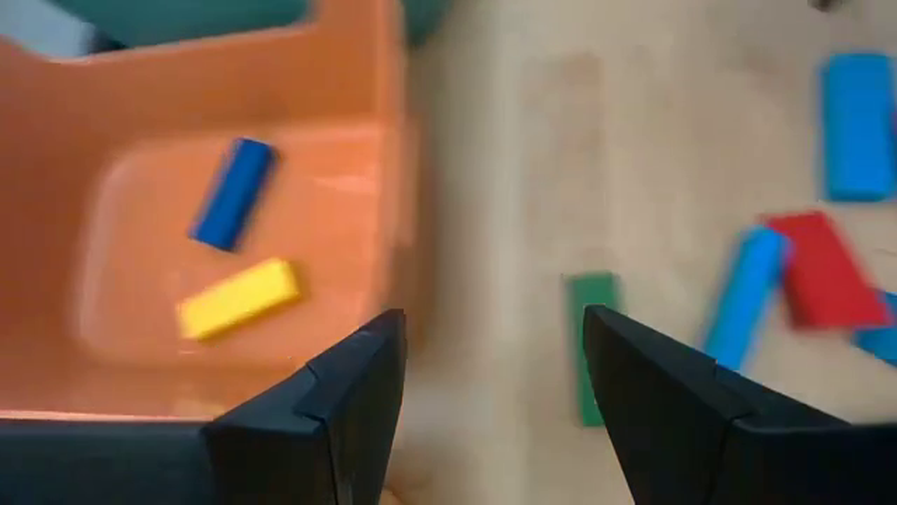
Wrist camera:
What does the blue block near (230,192) measure across? Tell me briefly. Measured across, the blue block near (230,192) comes to 0.027 metres.
How long is the blue block near (230,192), as best you can tell? Answer in a sentence. The estimated length of the blue block near (230,192) is 0.070 metres.
Depth check: which is nearer the camera, the green bar or the blue block near (230,192)? Answer in a sentence. Weighing the green bar against the blue block near (230,192) for camera distance, the nearer is the green bar.
What would the yellow block near (240,298) measure tip to tip? Answer in a sentence. In the real world, the longest dimension of the yellow block near (240,298) is about 0.076 metres.
How far should the jaws open to grab the yellow block near (240,298)? Tell me briefly. The yellow block near (240,298) measures 0.029 metres across.
Quick one: depth of the yellow block near (240,298)? Answer in a sentence. The yellow block near (240,298) lies at roughly 0.262 metres from the camera.
